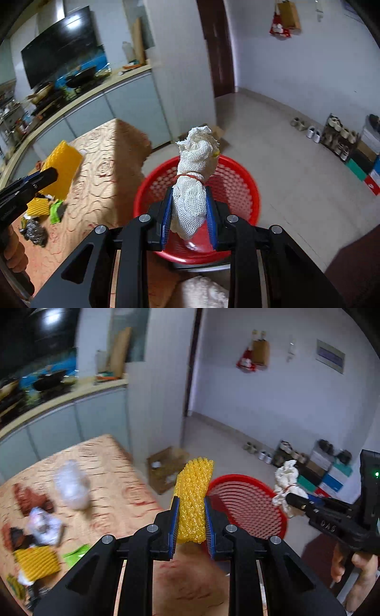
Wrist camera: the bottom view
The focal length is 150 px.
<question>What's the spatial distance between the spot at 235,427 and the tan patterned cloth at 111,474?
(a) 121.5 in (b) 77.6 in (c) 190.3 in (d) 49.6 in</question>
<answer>(b) 77.6 in</answer>
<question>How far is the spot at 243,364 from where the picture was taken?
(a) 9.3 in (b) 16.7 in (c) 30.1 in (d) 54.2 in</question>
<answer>(d) 54.2 in</answer>
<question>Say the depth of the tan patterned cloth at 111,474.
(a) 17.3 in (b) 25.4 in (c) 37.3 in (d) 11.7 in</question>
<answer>(d) 11.7 in</answer>
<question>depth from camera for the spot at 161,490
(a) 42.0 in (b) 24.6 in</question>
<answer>(a) 42.0 in</answer>
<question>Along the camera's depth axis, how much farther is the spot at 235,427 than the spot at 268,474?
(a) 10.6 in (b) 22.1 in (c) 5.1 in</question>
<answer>(b) 22.1 in</answer>
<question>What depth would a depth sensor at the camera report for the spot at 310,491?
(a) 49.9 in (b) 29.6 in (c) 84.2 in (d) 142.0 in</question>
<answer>(a) 49.9 in</answer>
